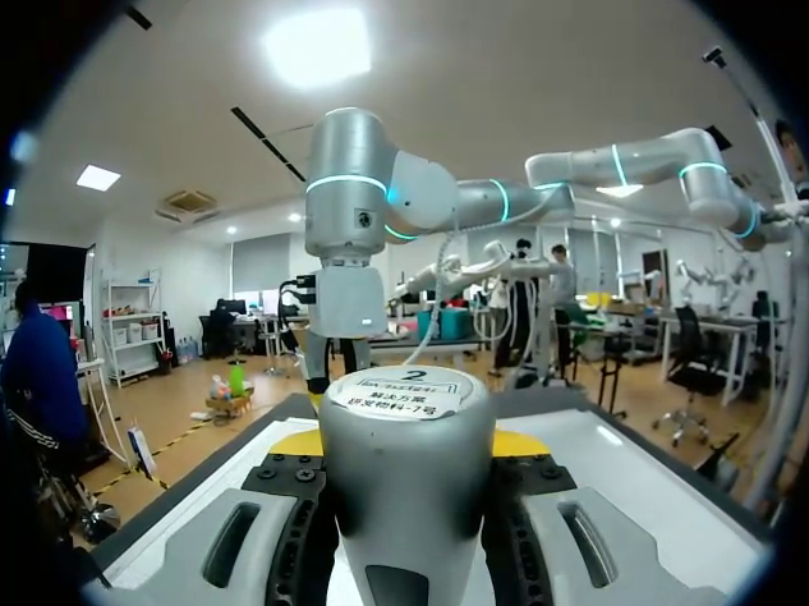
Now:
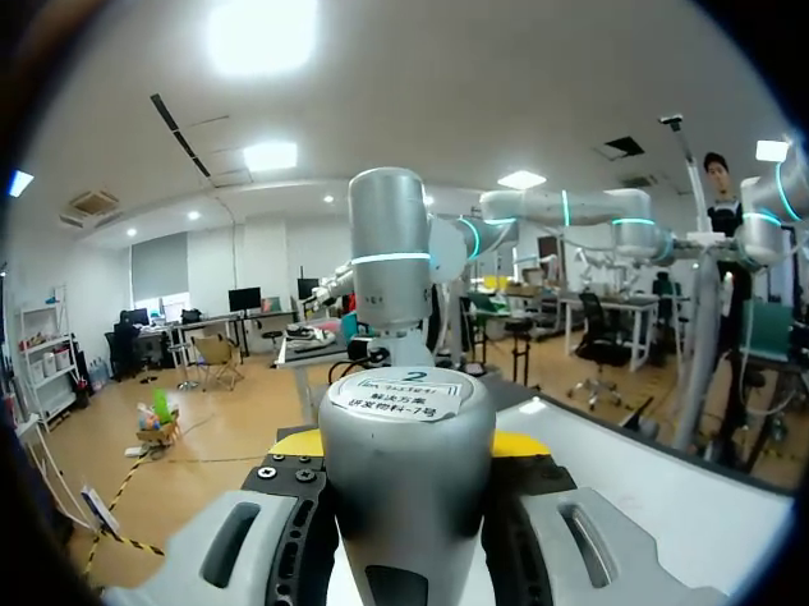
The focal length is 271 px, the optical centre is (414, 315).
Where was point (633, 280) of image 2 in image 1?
[732, 297]
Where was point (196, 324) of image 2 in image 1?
[293, 318]
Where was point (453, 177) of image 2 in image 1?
hidden
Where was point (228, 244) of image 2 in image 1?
hidden
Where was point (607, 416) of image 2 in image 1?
[687, 454]
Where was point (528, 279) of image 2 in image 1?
[630, 295]
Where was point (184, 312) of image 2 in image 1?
[282, 306]
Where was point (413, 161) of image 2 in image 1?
[508, 167]
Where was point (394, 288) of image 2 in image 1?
[321, 208]
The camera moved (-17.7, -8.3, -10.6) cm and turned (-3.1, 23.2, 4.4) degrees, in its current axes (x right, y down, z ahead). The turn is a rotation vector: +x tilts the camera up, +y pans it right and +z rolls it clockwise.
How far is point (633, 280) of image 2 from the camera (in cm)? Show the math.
Same point in image 1: (732, 297)
Lens distortion: too large to triangulate
Depth by eye ≈ 244.7 cm
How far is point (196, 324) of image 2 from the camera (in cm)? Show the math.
Same point in image 1: (293, 318)
Lens distortion: too large to triangulate
Depth by eye ≈ 358.0 cm
